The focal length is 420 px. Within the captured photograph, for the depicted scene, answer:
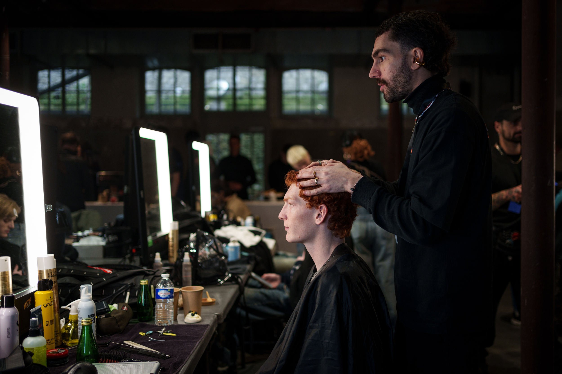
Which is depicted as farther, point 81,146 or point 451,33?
point 81,146

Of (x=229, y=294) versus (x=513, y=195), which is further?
(x=513, y=195)

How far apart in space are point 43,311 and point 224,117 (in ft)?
27.8

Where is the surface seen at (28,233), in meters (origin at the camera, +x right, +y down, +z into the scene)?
(-0.78, 0.14, 1.30)

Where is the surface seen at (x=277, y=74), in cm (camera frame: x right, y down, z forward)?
(-7, -253, 947)

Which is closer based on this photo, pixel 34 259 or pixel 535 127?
pixel 34 259

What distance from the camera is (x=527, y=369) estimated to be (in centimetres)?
204

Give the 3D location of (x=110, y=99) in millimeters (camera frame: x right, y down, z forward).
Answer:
(-3780, -1948, 9305)

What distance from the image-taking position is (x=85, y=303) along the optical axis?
121 centimetres

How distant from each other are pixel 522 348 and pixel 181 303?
1.69 metres

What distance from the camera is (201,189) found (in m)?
3.13

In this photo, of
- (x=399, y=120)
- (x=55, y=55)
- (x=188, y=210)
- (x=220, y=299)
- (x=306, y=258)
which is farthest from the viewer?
(x=55, y=55)

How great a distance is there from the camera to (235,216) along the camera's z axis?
4.55 metres

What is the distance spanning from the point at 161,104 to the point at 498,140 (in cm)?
794

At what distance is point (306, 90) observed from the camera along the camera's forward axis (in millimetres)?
9469

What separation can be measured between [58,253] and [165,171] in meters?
0.66

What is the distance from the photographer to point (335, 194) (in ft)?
4.49

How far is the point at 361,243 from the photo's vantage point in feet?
10.1

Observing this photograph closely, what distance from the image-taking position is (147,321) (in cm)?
157

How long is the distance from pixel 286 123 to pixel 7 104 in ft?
27.5

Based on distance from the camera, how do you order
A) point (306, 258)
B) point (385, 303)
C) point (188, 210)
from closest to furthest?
point (385, 303)
point (306, 258)
point (188, 210)

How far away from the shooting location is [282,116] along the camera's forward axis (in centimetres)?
951

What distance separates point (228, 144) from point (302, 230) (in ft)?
27.0
